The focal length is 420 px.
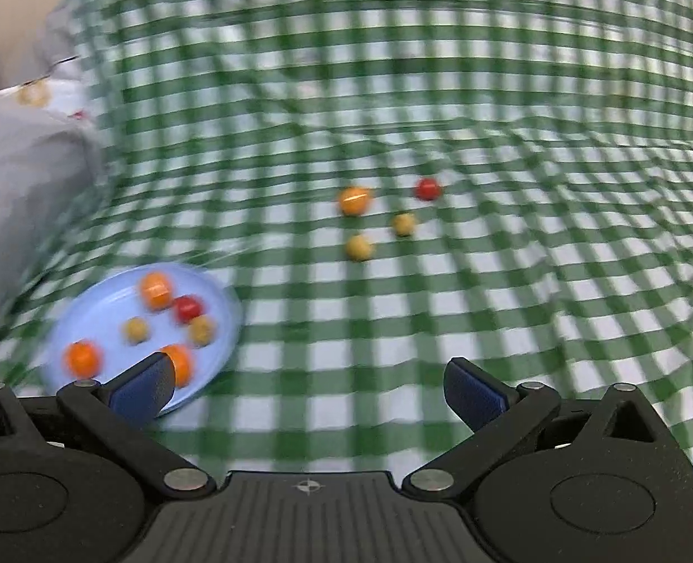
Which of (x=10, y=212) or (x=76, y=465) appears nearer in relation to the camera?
(x=76, y=465)

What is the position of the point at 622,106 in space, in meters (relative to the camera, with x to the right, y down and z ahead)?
(0.551, -0.329, 0.635)

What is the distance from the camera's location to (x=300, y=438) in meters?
0.303

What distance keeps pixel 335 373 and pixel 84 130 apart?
1.773ft

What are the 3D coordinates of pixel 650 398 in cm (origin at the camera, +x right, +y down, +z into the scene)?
(27.9, 10.9, 29.6)

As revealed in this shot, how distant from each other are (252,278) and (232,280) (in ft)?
0.073

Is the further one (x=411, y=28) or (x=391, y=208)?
(x=411, y=28)

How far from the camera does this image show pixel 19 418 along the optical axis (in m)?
0.061

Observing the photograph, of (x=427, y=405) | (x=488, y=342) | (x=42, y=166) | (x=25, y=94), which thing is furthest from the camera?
(x=25, y=94)

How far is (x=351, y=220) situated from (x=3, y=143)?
0.502 meters

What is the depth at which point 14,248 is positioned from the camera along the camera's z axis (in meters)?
0.393

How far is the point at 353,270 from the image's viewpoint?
447 millimetres

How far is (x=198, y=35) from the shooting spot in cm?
57.8

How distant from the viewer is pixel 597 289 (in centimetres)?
40.3

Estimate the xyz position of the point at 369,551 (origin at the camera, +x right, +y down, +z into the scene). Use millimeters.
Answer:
(4, 34, 45)

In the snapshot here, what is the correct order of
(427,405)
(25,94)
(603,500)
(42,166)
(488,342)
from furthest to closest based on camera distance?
1. (25,94)
2. (42,166)
3. (488,342)
4. (427,405)
5. (603,500)

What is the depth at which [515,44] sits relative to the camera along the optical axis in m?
0.601

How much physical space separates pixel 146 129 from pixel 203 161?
130 millimetres

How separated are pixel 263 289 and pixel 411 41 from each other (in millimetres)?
487

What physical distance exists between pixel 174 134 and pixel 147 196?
5.45 inches

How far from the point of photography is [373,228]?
19.60 inches

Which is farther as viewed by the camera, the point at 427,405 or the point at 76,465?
the point at 427,405

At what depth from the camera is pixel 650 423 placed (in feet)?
0.223
